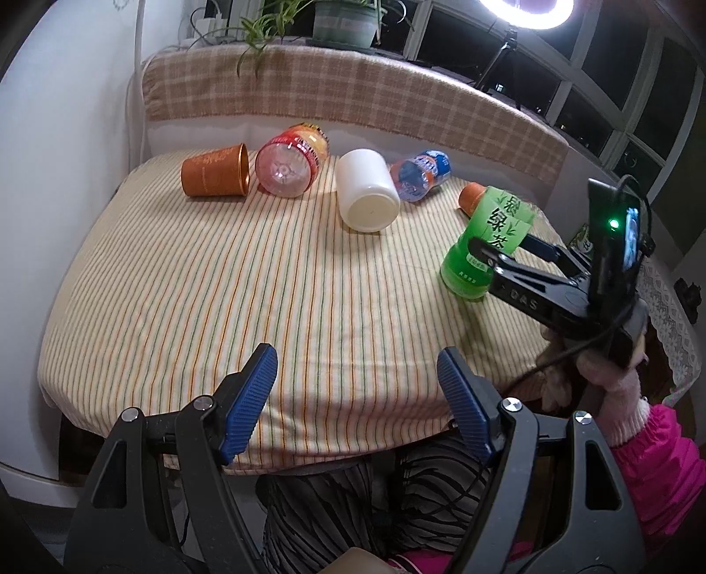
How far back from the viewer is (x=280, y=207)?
325 mm

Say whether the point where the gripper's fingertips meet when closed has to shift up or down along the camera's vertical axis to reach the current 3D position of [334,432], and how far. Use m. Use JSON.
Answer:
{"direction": "down", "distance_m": 0.090}

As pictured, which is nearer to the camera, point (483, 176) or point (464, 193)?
point (464, 193)

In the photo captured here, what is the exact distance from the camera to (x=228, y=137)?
412 mm

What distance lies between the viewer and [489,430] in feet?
0.208

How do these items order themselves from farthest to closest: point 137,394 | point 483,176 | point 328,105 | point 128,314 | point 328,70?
point 483,176 > point 328,105 > point 328,70 > point 128,314 > point 137,394

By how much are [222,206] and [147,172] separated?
0.664 feet

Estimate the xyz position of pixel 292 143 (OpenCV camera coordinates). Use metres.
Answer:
(-0.073, -0.160, 0.286)

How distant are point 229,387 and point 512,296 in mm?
177

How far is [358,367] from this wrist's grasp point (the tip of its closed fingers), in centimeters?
9.0

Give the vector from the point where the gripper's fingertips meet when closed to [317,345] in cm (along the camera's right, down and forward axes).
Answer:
(-3.0, 1.9, 8.8)

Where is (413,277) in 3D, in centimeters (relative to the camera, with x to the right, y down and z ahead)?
(6.4, -0.3, 29.2)

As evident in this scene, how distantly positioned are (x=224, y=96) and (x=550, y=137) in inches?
26.13

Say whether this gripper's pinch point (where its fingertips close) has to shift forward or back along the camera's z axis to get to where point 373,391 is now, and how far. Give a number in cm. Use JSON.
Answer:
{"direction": "forward", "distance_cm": 7.2}

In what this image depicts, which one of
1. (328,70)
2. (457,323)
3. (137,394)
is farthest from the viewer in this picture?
(328,70)

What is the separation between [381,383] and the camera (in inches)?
8.18

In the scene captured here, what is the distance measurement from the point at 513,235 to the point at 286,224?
0.242 m

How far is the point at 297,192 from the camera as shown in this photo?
33.1 cm

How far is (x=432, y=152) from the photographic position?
40.1 cm

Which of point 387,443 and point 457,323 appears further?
point 457,323

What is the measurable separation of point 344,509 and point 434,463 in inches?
5.11

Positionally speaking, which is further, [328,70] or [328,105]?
[328,105]

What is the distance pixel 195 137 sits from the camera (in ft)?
1.298

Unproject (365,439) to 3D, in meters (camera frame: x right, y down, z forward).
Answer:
(0.010, 0.137, 0.206)

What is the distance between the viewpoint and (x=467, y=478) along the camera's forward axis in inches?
9.50

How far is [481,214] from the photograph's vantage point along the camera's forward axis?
225 millimetres

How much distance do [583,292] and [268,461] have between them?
0.889 ft
